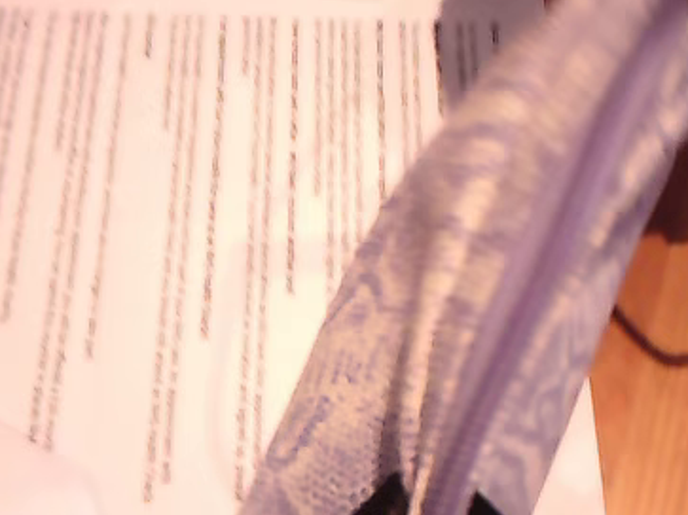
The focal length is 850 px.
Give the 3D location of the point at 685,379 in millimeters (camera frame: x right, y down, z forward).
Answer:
(105, 38, 257)

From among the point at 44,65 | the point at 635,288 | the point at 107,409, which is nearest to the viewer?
the point at 107,409

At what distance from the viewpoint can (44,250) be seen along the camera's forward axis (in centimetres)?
27.0

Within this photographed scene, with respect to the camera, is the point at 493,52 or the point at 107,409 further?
the point at 493,52

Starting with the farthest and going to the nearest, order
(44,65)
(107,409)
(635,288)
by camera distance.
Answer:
(44,65) → (635,288) → (107,409)

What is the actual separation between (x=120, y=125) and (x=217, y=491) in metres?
0.127

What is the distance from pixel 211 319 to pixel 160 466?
0.152 ft

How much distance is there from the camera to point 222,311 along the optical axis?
263mm

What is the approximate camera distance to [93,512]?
0.770 ft

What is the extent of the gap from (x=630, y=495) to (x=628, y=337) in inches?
1.94

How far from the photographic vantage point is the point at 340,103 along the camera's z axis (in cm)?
29.8

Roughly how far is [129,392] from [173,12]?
0.140m

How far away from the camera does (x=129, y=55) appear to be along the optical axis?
0.999 ft

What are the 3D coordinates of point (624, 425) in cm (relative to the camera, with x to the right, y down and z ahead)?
(8.4, 5.0, 25.0)

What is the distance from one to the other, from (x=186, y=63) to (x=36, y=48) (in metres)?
0.050

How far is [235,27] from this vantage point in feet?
1.022

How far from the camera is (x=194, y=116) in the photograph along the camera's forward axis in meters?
0.294

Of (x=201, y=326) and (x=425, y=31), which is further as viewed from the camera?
(x=425, y=31)

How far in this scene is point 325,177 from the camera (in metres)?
0.285

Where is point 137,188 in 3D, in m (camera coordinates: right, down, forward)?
(-0.066, -0.022, 0.281)

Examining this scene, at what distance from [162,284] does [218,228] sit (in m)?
0.026

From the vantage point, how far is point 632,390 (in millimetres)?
255

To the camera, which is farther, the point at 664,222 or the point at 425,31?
the point at 425,31
